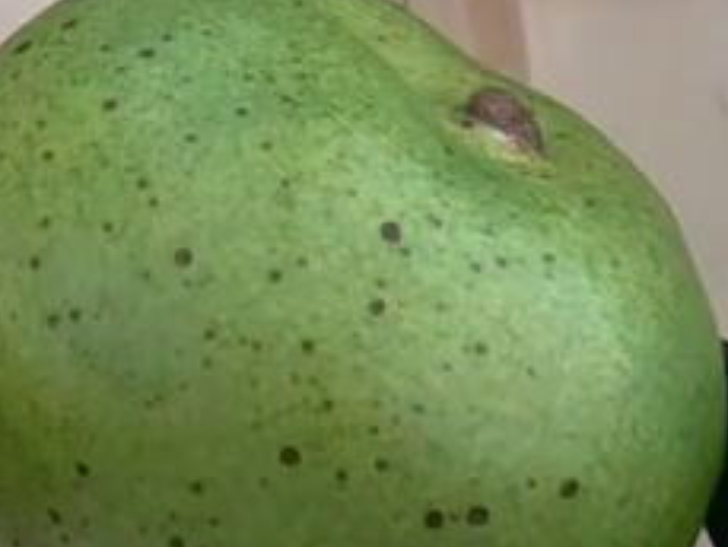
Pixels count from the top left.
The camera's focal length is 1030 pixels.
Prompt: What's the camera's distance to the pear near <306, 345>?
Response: 79mm

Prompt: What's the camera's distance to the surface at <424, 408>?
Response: 79mm

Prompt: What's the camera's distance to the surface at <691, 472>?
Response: 90mm

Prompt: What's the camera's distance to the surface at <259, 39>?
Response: 86mm

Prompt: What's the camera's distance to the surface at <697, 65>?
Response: 206mm

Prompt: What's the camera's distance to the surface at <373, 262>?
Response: 80mm

